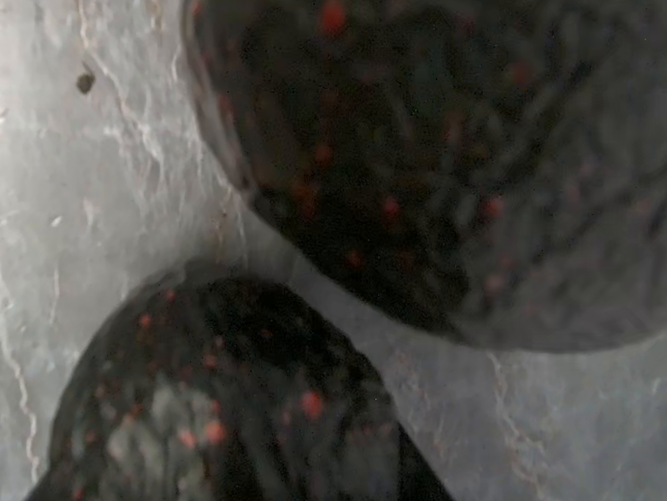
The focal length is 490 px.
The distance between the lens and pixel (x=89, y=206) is 3.5in.
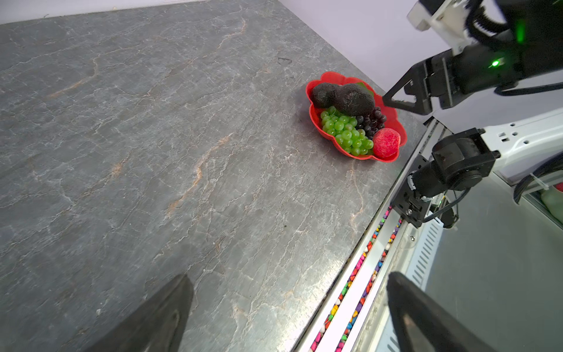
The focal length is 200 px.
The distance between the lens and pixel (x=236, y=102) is 16.6in.
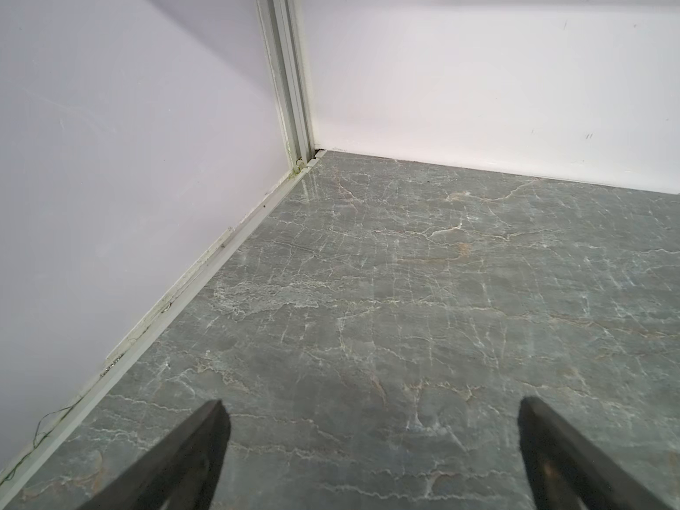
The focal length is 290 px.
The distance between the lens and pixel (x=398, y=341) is 8.7in.
